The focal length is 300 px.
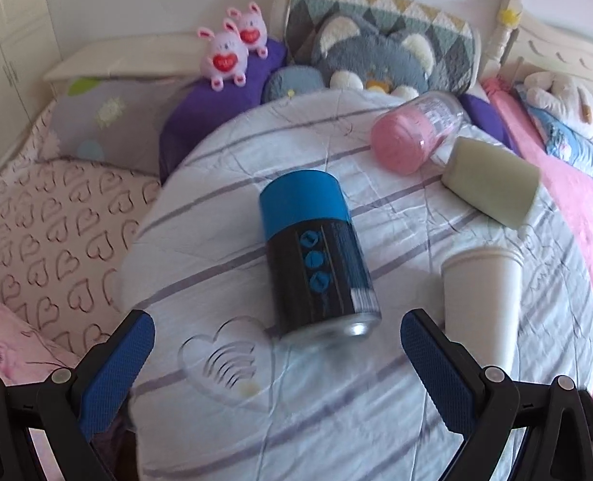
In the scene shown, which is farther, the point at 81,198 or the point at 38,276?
the point at 81,198

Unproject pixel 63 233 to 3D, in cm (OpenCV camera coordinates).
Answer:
(-68.0, -1.1, 67.7)

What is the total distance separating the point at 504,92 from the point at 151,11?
1615 mm

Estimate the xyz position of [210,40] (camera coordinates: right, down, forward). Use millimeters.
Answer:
(-193, -465, 556)

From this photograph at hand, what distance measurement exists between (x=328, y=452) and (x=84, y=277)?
2.412 ft

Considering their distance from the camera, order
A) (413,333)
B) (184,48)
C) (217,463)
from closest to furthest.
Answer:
1. (413,333)
2. (217,463)
3. (184,48)

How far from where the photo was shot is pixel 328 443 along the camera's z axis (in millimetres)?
163

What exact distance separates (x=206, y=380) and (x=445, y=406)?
15.3 cm

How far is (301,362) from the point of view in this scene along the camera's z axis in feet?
0.629

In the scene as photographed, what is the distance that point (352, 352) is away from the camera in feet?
0.654

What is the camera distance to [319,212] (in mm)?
187

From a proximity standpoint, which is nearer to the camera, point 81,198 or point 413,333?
point 413,333

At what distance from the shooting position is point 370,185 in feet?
0.953

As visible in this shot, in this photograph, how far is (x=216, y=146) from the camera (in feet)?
0.982

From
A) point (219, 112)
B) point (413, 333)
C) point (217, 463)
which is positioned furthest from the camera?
point (219, 112)

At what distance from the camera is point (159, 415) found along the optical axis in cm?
16.0

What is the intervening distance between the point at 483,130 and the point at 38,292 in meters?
1.328

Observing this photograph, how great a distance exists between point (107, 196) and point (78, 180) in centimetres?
16.7

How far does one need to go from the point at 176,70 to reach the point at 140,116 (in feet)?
0.863

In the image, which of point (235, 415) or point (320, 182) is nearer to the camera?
point (235, 415)

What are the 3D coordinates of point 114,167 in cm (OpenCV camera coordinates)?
(-59.7, -23.7, 82.2)

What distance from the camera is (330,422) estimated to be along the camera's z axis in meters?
0.171

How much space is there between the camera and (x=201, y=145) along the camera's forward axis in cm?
30.5
